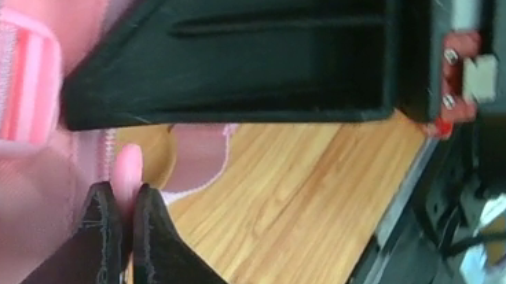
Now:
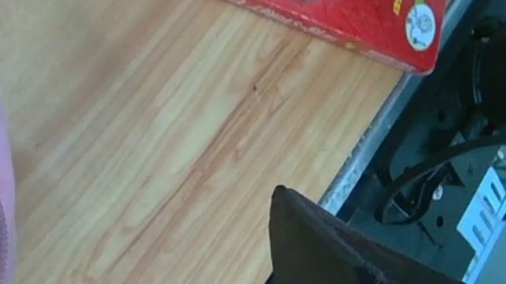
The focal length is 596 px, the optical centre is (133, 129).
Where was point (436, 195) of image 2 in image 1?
[456, 229]
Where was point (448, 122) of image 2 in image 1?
[457, 178]
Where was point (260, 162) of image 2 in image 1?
[350, 176]
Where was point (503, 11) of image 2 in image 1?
[481, 107]
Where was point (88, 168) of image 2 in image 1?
[260, 146]
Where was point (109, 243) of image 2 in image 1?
[268, 208]
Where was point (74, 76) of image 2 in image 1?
hidden
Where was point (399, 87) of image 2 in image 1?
[424, 146]
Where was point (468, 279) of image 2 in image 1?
out of view
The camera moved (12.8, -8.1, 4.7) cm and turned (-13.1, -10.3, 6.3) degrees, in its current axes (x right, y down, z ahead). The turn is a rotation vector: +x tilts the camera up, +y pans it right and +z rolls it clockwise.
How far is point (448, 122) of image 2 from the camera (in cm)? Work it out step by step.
Match in image 1: (457, 178)
Lens distortion: small
With the camera's turn undone = (457, 178) rotated by (13.1, 10.3, -6.3) degrees = (616, -10)
Shift in x = 616 − 448 = 168 px
Pixels from centre = 616 − 133 = 483 px
Depth = (focal length × move right − pixels from centre × move ahead) / shift = (596 × 12.8 − 483 × 4.7) / 168 = (7628.8 − 2270.1) / 168 = 5358.7 / 168 = 31.9 cm
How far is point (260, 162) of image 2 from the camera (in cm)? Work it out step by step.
Match in image 1: (350, 176)
Lens distortion: small
With the camera's turn undone = (350, 176) rotated by (13.1, 10.3, -6.3) degrees = (482, 4)
Shift in x = 482 − 260 = 222 px
Pixels from centre = 482 − 133 = 349 px
Depth = (focal length × move right − pixels from centre × move ahead) / shift = (596 × 12.8 − 349 × 4.7) / 222 = (7628.8 − 1640.3) / 222 = 5988.5 / 222 = 27.0 cm
